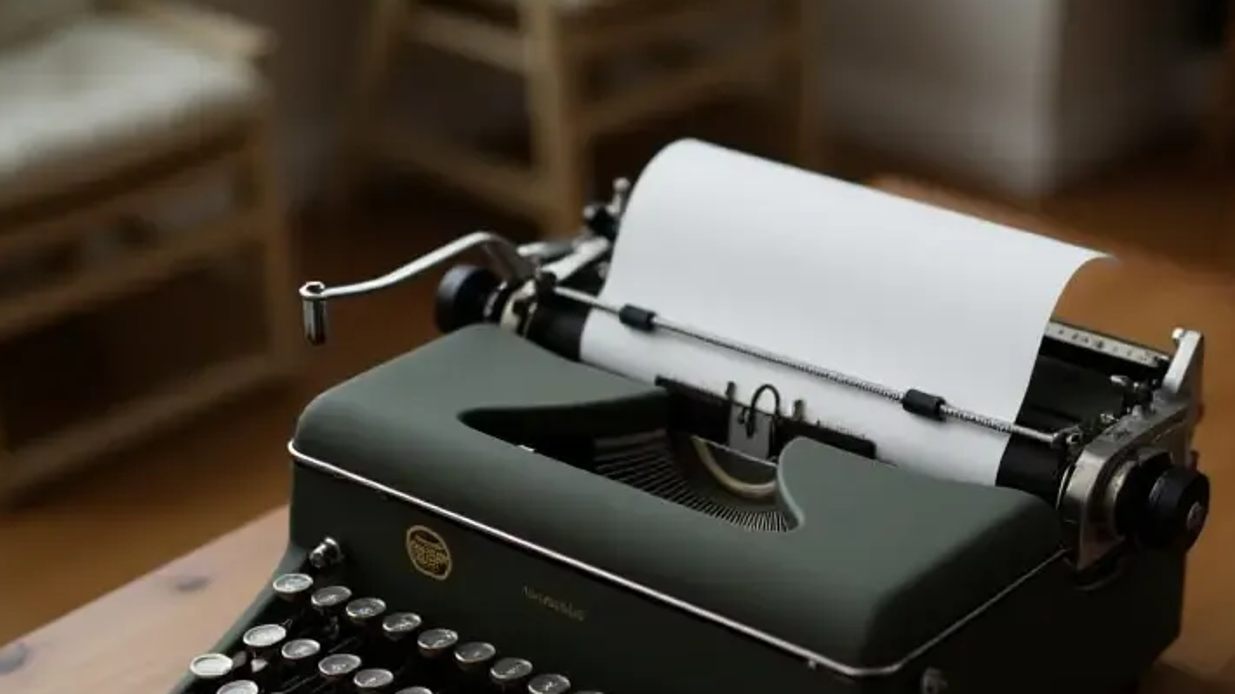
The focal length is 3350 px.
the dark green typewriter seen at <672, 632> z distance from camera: 1.2 m
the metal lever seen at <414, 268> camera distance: 1.3 m
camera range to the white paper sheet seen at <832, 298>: 1.3 m
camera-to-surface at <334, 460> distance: 1.3 m
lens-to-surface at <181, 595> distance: 1.4 m
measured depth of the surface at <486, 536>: 1.2 m
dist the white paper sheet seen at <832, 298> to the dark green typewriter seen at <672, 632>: 0.2 m
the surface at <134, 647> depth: 1.3 m
